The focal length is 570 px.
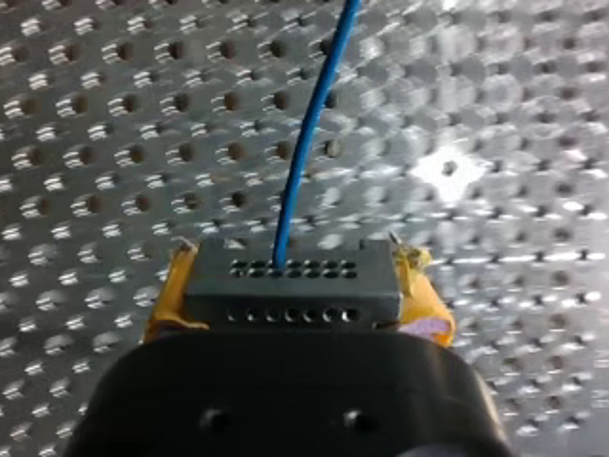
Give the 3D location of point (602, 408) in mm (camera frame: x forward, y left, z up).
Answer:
(277, -143, -87)

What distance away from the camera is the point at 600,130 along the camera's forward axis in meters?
0.255

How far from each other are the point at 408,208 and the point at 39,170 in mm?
155

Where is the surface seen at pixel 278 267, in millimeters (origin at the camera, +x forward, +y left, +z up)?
(120, 5, -8)

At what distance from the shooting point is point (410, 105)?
0.241m

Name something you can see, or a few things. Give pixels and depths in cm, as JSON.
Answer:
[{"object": "perforated table", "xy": [450, 176], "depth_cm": 24.9}]

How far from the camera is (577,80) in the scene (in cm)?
24.9

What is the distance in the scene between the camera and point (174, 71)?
0.759 ft

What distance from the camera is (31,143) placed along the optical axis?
9.20 inches

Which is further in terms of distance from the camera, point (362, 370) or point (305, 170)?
point (305, 170)

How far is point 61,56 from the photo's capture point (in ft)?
0.745

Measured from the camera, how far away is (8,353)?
0.246 m

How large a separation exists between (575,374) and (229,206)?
7.09 inches

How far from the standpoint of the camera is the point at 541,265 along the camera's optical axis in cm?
26.0

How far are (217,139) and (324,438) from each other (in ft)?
0.597

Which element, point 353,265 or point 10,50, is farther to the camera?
point 10,50

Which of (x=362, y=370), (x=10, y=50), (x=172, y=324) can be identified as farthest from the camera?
(x=10, y=50)

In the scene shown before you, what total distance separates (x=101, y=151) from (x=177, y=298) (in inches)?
5.51
